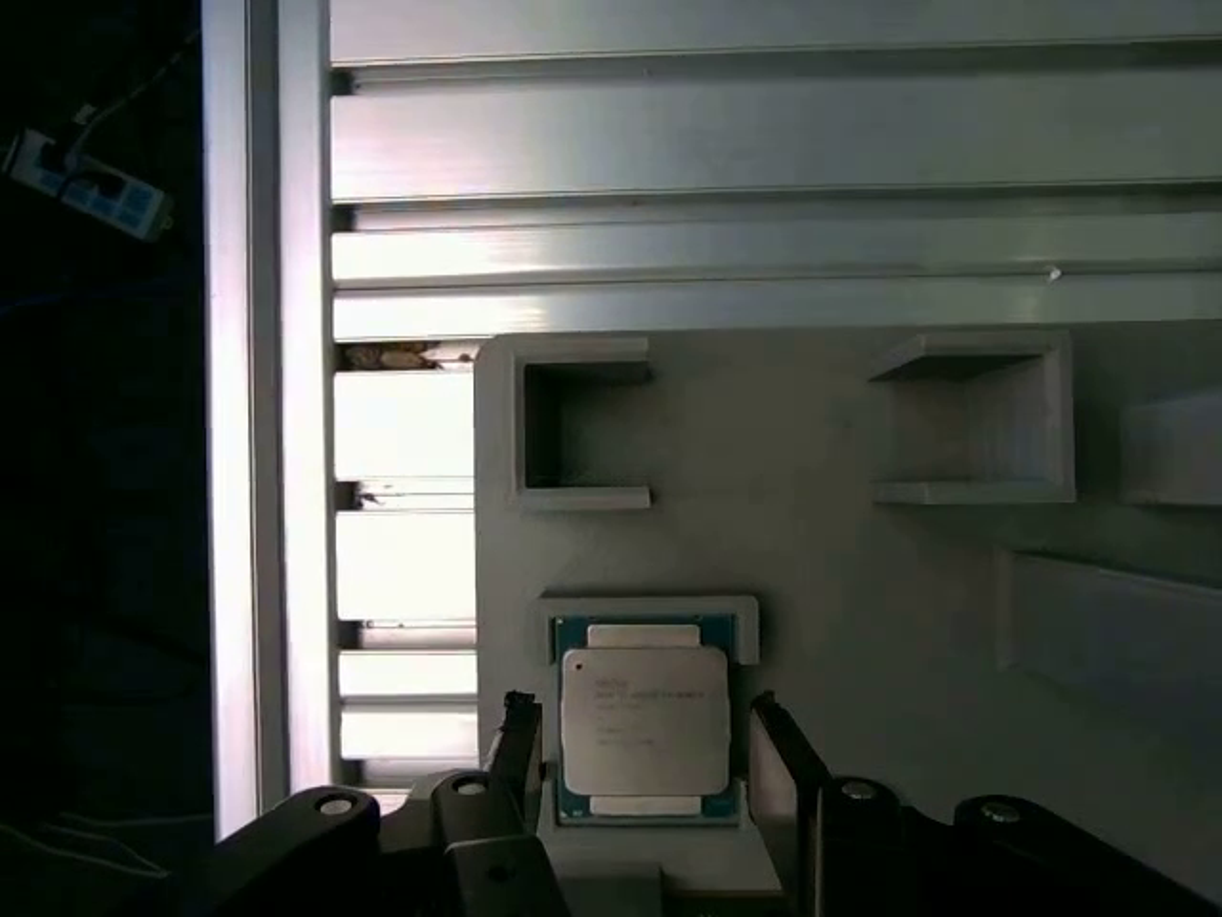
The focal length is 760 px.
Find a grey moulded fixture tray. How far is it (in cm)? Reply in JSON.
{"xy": [978, 430], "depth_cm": 19.8}
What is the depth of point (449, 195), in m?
0.21
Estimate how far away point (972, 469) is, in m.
0.20
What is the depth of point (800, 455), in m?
0.20
